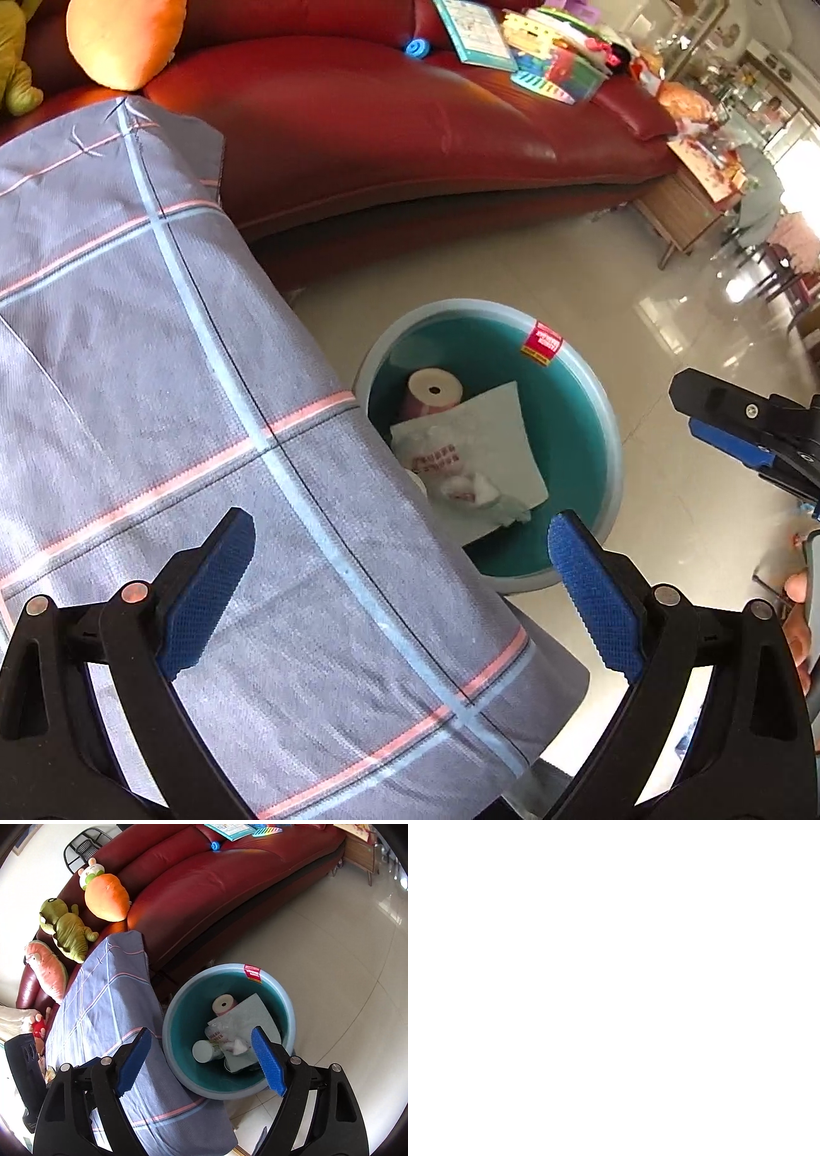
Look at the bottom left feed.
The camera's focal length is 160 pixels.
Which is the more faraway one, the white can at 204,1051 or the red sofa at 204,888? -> red sofa
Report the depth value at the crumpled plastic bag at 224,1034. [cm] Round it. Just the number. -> 30
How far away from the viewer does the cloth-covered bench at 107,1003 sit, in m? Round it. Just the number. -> 0.31
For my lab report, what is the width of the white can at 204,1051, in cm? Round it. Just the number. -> 6
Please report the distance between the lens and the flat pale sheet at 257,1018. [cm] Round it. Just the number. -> 30
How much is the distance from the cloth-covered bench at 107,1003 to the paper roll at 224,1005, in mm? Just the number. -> 270
